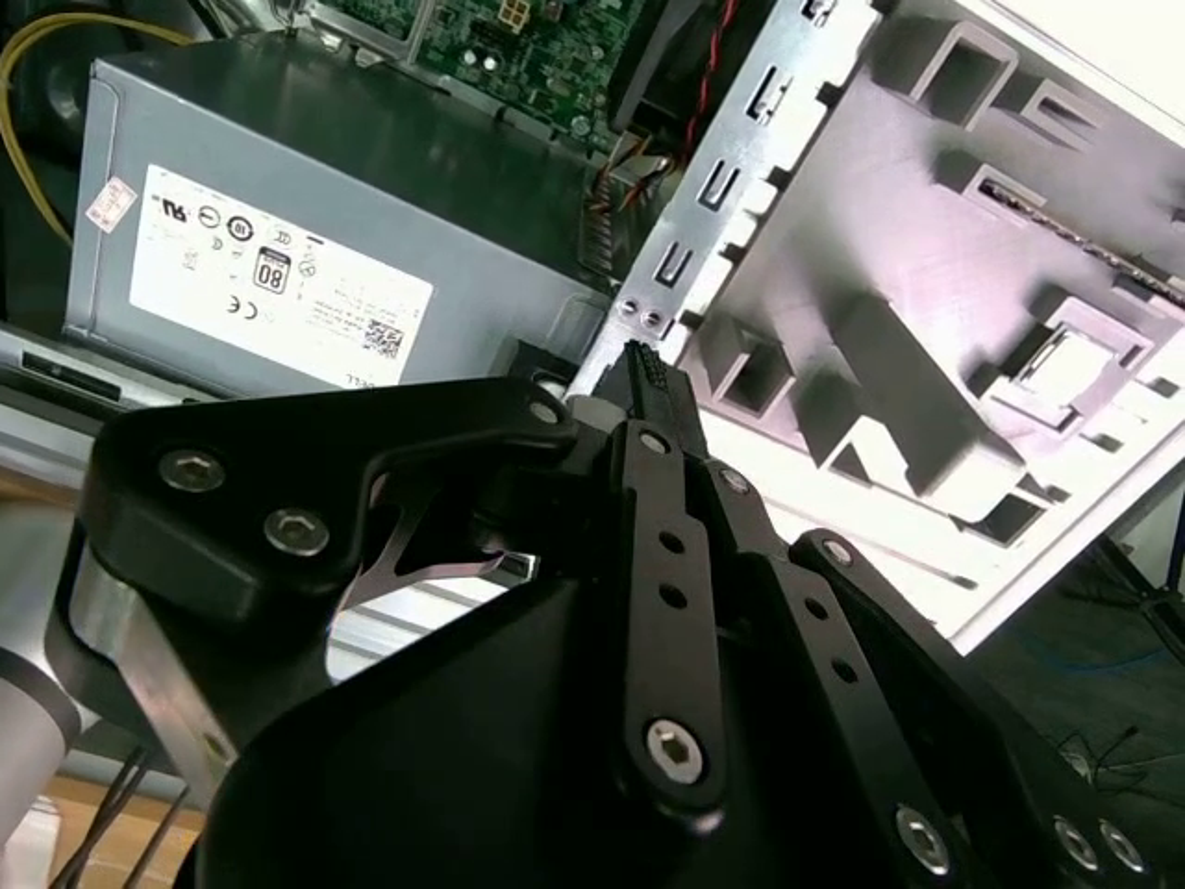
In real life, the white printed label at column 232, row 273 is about 77 mm long.
